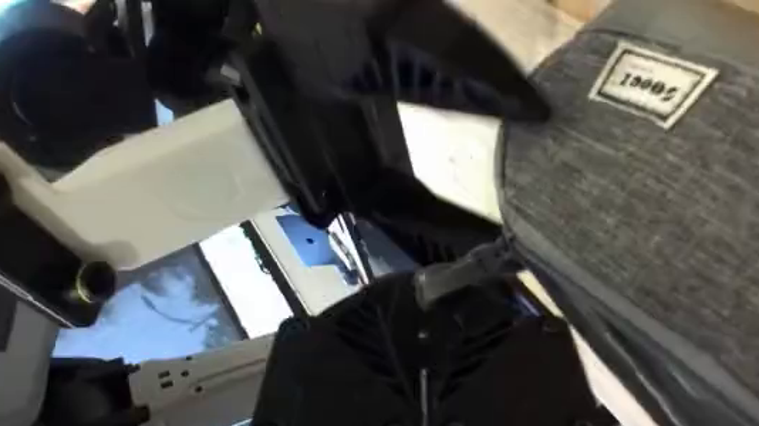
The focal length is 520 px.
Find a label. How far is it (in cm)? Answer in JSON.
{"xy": [651, 84], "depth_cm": 16.1}
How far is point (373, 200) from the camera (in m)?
0.278
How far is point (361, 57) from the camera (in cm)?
16.9
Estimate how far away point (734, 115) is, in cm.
14.1
